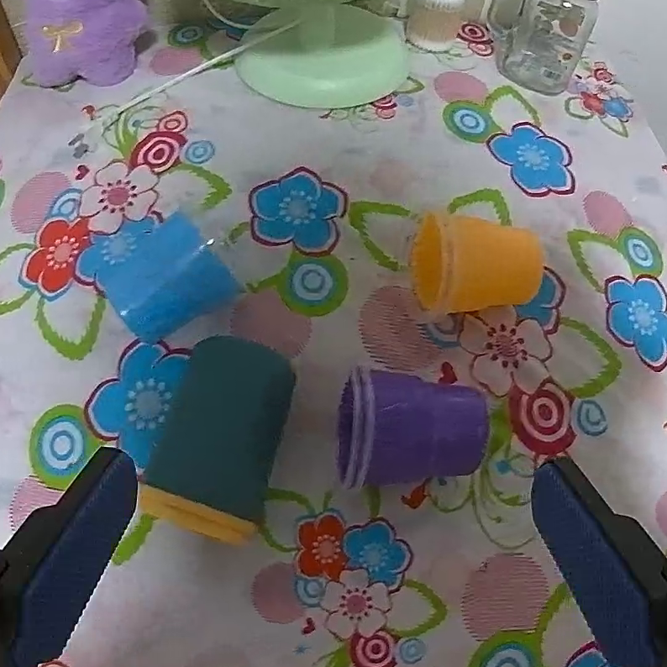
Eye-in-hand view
With the gripper camera view in mind, would the dark teal cup @ 222,447 be narrower than 8.6 centimetres?
Answer: Yes.
Where the blue cup @ 167,279 is the reference, is the purple cup @ 411,426 right or left of it in the photo?
Answer: Right.
Does the orange cup @ 478,262 measure narrower than 3 centimetres?
Answer: No.
In the image, should the orange cup @ 478,262 move up or down to reach the dark teal cup @ 222,447?
Answer: Down.
Toward which side of the image, left or right, must the orange cup @ 478,262 move to be horizontally centred?
Answer: Left.
